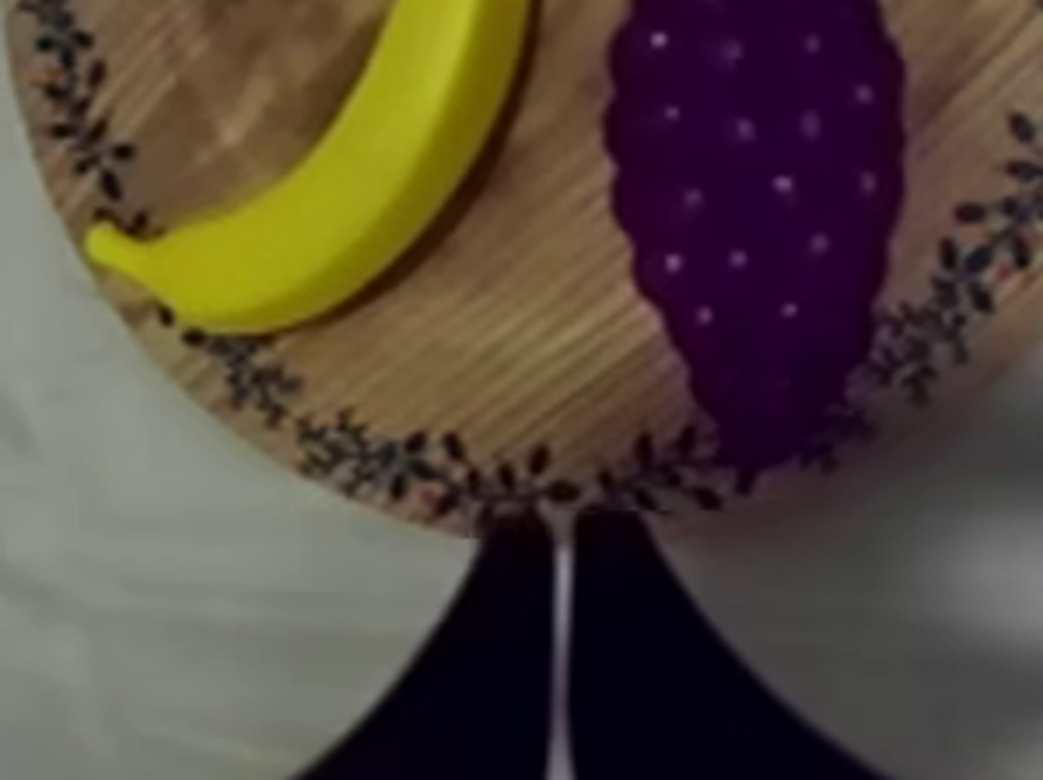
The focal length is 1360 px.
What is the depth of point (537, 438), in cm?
35.4
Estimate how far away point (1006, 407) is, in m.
0.325
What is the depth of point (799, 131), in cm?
27.9
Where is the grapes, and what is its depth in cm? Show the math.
Location: (757, 176)
Edge pixels: (614, 162), (904, 162)
Size in pixels = 904 - 614 = 290 px
Physical size ≈ 6.4 cm
Depth = focal length × physical size / size in pixels = 1360 × 6.4 / 290 = 30.0 cm
